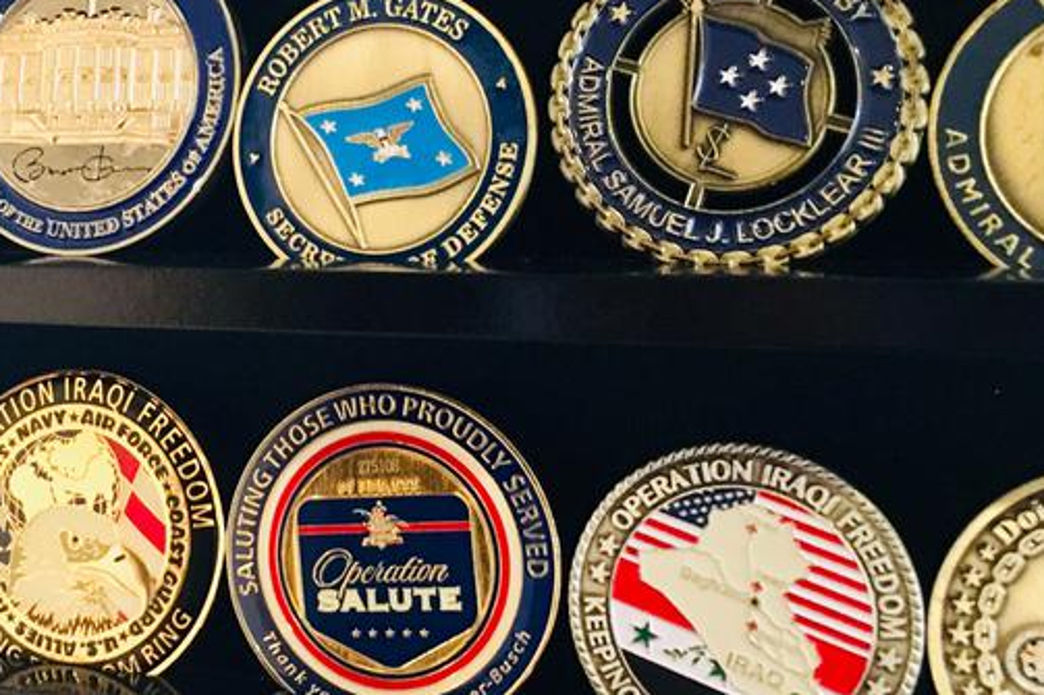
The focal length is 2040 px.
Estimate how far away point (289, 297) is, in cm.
24.4
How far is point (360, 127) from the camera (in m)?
0.258
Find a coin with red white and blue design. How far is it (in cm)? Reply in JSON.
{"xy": [395, 554], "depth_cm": 25.9}
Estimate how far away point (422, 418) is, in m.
0.259
